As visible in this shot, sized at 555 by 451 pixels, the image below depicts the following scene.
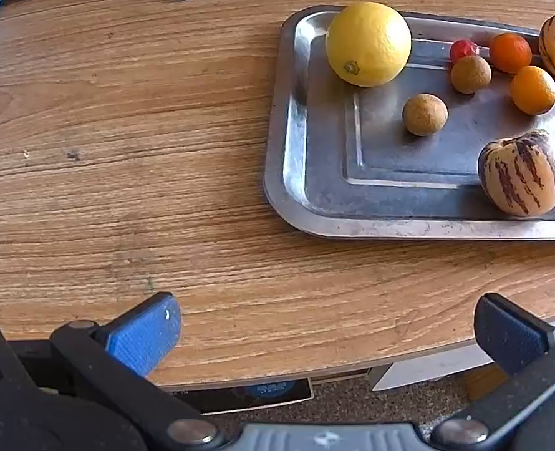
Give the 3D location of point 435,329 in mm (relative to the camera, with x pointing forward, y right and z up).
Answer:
(213, 76, -52)

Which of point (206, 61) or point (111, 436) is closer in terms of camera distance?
point (111, 436)

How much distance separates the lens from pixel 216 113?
0.941 feet

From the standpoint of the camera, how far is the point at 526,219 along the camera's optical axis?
0.231 m

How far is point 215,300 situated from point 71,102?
18.2cm

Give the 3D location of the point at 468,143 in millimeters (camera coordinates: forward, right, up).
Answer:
(272, 121, 51)

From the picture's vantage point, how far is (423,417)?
84.2 centimetres

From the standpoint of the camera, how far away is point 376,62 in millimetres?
268

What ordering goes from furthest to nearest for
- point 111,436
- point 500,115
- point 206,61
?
point 206,61 → point 500,115 → point 111,436

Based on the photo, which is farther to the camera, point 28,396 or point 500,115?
point 500,115

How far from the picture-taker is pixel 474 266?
229mm

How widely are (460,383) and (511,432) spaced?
930mm

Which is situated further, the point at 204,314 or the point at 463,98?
the point at 463,98

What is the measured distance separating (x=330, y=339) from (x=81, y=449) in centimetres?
16.5

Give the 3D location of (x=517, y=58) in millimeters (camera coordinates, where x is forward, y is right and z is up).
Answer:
(292, 177, 122)

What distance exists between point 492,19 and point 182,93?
10.91 inches

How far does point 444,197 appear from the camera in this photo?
0.827 feet

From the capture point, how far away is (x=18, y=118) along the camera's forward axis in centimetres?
28.7

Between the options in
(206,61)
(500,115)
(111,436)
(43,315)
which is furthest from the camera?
(206,61)

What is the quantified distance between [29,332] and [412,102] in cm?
25.4

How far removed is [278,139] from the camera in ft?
0.844

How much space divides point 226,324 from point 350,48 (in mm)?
177

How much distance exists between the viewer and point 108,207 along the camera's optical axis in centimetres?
25.0
